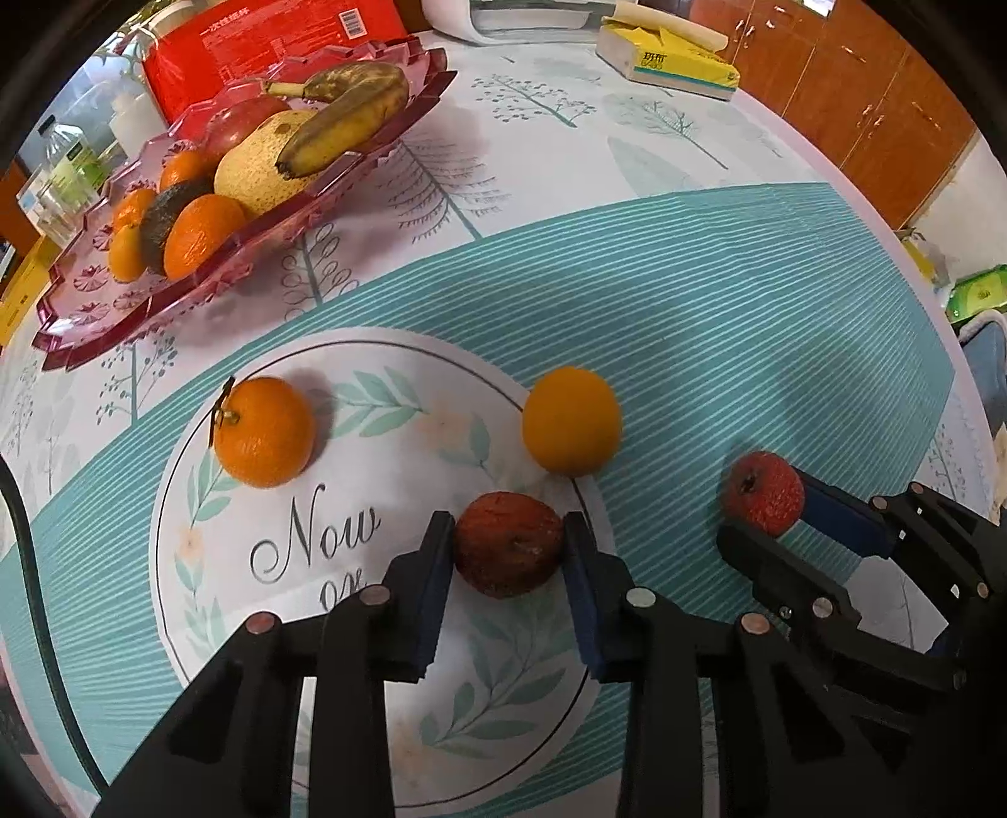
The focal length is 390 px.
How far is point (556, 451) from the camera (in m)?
0.115
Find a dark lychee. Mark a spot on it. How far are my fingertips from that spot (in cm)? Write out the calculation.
Where the fingertips would meet: pixel (500, 527), depth ≈ 13.1 cm
Dark lychee: pixel (508, 544), depth ≈ 10.2 cm
Ahead = object depth − fingertip depth = 10.2 − 13.1 = -2.9 cm
Right of the fingertips ≈ 0.2 cm
Down from the fingertips ≈ -0.2 cm
Distance = √(ahead² + right² + down²) = √((-2.9)² + 0.2² + (-0.2)²) = 2.9 cm
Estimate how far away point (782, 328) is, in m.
0.159
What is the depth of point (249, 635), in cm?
6.1
